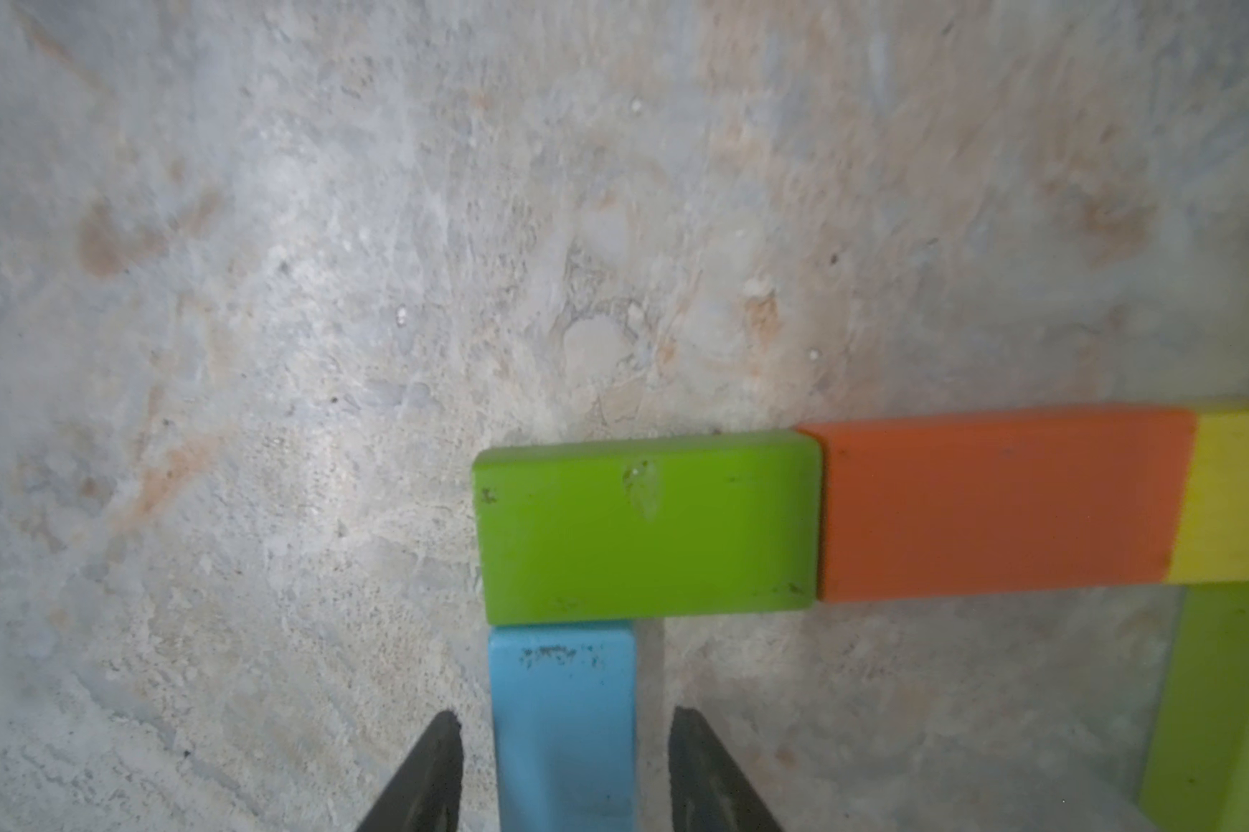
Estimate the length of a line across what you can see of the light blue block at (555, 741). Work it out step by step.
Actual span ≈ 2.8 cm
Edge pixels: (494, 741), (635, 741)
Span in pixels = 635 - 494 = 141 px
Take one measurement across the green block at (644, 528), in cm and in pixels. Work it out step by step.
Actual span ≈ 6.1 cm
Edge pixels: (477, 540), (821, 517)
Span in pixels = √((821 - 477)² + (540 - 517)²) = 345 px
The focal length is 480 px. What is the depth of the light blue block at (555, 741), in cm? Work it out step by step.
Distance = focal length × actual span / span in pixels = 480 × 2.8 / 141 = 9.5 cm
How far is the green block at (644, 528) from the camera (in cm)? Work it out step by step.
Distance = focal length × actual span / span in pixels = 480 × 6.1 / 345 = 8.5 cm
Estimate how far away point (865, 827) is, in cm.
12.1
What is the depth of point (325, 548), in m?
0.11
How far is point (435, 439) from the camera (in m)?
0.10
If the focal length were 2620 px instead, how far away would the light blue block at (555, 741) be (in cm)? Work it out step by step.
Distance = focal length × actual span / span in pixels = 2620 × 2.8 / 141 = 52.0 cm
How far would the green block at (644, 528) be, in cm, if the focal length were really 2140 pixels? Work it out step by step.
Distance = focal length × actual span / span in pixels = 2140 × 6.1 / 345 = 37.8 cm
